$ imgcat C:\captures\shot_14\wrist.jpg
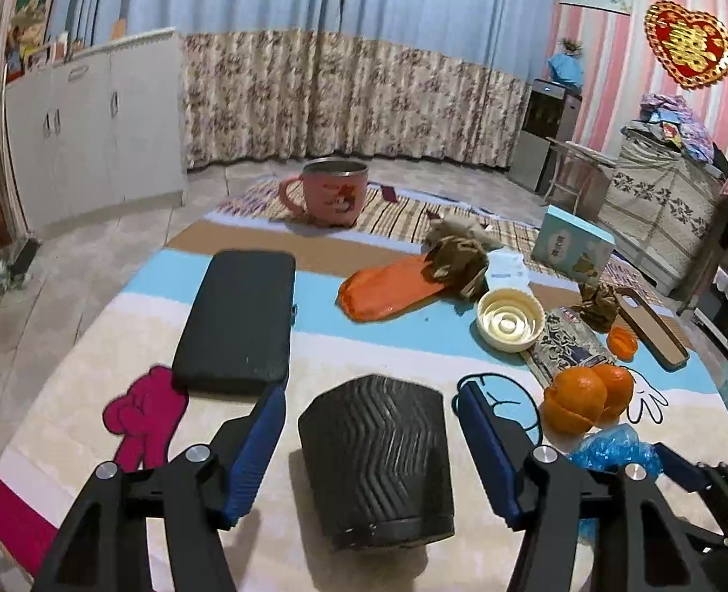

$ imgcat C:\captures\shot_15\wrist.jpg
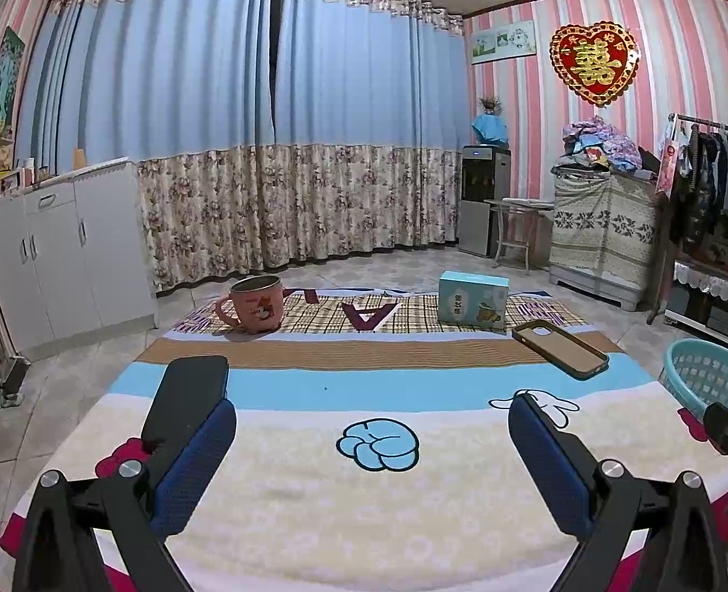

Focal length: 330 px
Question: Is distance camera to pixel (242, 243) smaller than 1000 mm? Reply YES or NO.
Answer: NO

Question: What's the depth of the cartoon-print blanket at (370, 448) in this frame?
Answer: ~265 mm

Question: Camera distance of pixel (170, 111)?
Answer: ~1727 mm

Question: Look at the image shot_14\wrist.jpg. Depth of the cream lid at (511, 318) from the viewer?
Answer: ~276 mm

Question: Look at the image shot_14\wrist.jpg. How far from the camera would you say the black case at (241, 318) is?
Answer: ~232 mm

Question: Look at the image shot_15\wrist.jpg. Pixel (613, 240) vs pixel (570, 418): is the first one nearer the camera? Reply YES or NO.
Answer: NO

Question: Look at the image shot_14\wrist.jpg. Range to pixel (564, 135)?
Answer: ~2241 mm

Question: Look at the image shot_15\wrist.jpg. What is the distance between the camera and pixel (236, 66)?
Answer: ~1833 mm

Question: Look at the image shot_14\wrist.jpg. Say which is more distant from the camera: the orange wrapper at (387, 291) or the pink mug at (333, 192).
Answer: the pink mug

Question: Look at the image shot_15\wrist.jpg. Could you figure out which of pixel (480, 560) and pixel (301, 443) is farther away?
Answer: pixel (301, 443)

